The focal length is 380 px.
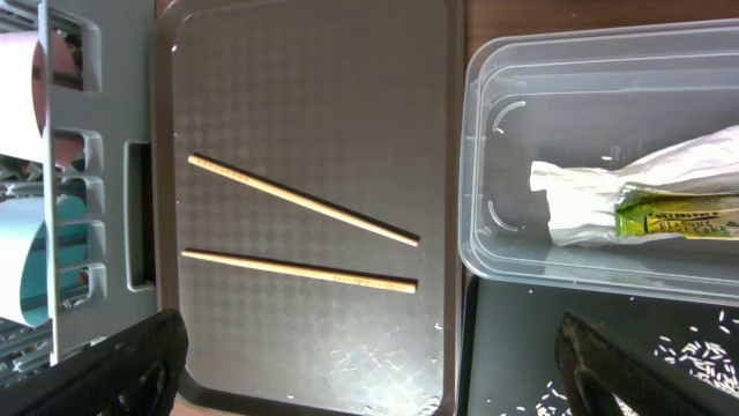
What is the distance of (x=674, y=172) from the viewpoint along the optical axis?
239 millimetres

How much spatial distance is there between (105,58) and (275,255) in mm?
238

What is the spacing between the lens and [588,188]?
0.260 meters

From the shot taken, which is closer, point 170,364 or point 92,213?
point 170,364

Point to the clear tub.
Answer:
(579, 69)

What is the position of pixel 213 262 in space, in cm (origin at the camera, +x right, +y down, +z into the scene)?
(-15.4, 5.7, 37.5)

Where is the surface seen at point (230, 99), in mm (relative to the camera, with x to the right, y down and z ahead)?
(-130, -102, 358)

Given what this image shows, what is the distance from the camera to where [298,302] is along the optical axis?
0.350m

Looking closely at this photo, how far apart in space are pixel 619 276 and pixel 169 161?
40.2 centimetres

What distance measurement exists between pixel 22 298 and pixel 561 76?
17.68 inches

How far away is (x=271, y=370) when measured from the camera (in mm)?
363

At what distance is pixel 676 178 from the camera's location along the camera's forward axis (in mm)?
238

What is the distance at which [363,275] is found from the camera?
1.082 feet

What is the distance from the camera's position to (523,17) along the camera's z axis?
280 millimetres

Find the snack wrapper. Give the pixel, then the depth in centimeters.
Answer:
[658, 202], 24.4 centimeters

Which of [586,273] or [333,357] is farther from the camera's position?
[333,357]

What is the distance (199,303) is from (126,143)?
17.3 cm

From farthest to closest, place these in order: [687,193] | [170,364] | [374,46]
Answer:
1. [374,46]
2. [687,193]
3. [170,364]

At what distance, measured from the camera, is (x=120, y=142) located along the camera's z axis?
357mm
